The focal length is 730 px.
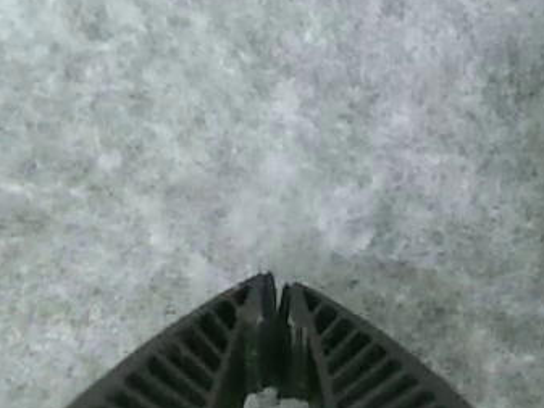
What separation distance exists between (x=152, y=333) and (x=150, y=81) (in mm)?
45

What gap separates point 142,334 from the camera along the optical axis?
13.0cm

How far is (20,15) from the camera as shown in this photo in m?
0.131

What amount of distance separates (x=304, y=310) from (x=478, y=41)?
0.063 metres

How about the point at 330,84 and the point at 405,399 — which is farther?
the point at 330,84

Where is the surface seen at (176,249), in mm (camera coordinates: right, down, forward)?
(-17, 8, 131)

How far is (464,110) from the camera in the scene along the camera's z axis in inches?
5.34

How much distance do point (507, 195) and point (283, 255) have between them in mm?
44

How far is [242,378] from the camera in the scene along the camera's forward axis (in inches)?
4.32

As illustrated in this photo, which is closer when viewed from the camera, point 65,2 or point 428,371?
point 428,371

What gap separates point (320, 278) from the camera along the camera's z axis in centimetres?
13.2

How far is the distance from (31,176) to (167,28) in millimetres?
35

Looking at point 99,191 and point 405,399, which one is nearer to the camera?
point 405,399

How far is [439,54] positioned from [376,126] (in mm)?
19

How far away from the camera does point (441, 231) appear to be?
13.4 cm

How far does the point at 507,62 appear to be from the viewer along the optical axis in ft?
0.449

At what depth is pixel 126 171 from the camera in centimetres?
13.1

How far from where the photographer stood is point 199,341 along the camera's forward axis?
108 mm

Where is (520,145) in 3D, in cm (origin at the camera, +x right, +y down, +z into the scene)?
(4.8, -1.1, 13.6)

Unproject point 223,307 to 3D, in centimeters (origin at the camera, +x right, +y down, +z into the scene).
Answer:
(-0.8, 1.6, 11.7)

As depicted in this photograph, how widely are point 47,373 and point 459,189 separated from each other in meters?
0.080
